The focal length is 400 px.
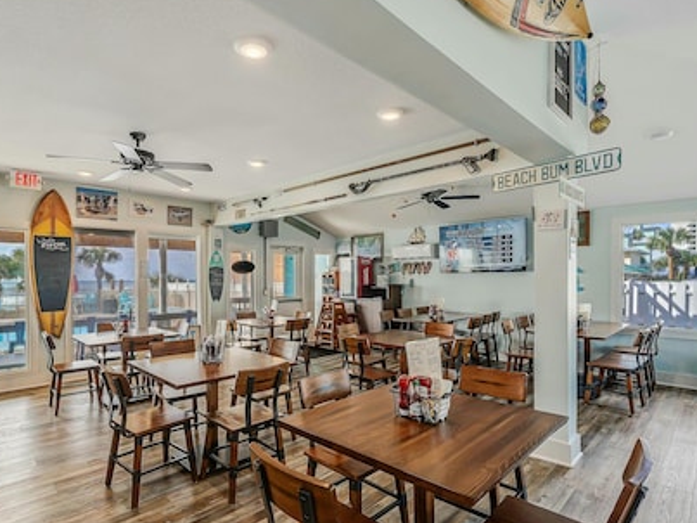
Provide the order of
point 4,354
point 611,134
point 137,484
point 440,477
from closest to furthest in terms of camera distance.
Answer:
point 440,477
point 137,484
point 611,134
point 4,354

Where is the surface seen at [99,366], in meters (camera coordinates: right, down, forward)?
(-2.79, 1.18, 4.32)

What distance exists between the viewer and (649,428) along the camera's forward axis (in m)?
3.95

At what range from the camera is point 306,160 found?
176 inches

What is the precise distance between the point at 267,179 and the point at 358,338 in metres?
2.46

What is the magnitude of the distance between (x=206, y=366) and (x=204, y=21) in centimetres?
229

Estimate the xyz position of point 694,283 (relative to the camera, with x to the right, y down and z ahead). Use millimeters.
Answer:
(4541, 316, 5512)

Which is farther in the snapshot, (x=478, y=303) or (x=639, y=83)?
(x=478, y=303)

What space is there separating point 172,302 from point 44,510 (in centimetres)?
432

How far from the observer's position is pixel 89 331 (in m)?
5.52

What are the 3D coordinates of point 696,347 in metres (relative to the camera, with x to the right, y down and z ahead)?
(4.52, 1.15, 5.41)

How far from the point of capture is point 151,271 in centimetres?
620

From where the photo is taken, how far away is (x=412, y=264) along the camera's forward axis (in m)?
8.13

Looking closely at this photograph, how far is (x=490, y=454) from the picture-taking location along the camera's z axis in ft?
5.00

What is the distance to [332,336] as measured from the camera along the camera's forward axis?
6951mm

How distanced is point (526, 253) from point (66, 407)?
6600mm

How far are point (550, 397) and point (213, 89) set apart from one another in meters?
3.33

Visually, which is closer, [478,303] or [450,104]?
[450,104]

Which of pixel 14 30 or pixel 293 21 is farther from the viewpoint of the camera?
pixel 14 30

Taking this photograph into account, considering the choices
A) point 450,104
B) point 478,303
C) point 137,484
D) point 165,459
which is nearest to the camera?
point 450,104

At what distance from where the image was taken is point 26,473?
278 cm

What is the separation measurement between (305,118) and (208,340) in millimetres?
1944

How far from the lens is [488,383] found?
246cm
